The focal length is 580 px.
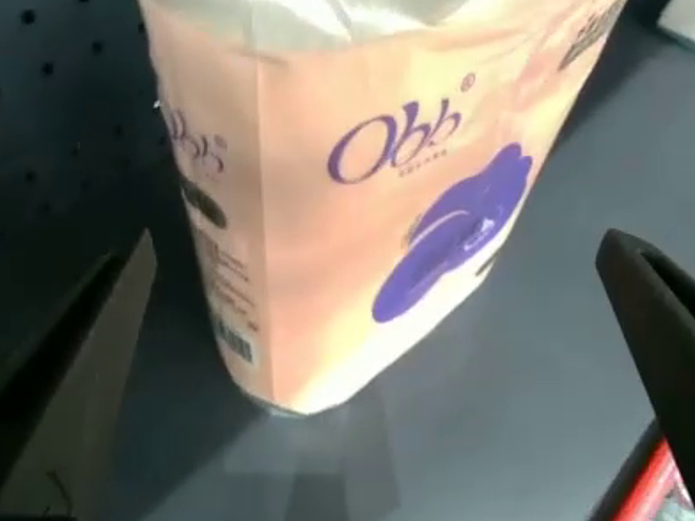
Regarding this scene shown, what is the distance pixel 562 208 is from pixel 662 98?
0.153 metres

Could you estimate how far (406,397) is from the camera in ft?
0.894

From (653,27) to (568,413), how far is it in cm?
37.3

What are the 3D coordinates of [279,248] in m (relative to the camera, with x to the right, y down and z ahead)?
(-0.019, -0.003, 0.159)

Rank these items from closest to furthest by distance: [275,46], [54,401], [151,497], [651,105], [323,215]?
[54,401]
[275,46]
[323,215]
[151,497]
[651,105]

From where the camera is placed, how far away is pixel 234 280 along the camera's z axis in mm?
182

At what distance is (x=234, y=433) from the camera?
256mm

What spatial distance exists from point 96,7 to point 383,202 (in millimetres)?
185

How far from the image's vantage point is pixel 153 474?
0.796 feet

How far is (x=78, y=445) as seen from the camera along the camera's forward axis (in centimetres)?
8.7

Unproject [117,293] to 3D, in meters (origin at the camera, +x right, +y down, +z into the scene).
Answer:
(-0.043, 0.006, 0.107)

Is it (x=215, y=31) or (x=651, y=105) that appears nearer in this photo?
(x=215, y=31)

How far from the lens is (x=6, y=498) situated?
66mm

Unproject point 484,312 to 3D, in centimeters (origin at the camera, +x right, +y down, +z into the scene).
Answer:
(7.1, 2.8, 30.5)

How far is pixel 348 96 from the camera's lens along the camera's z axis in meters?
0.123

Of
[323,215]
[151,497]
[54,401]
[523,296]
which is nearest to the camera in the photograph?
[54,401]

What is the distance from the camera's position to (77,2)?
249mm

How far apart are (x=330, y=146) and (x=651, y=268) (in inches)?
2.78

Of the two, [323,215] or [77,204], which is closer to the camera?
[323,215]

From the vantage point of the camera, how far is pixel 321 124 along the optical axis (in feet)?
0.413

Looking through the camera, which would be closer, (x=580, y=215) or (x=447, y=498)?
(x=447, y=498)

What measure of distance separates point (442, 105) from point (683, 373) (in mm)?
81

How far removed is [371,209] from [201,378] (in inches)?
6.02
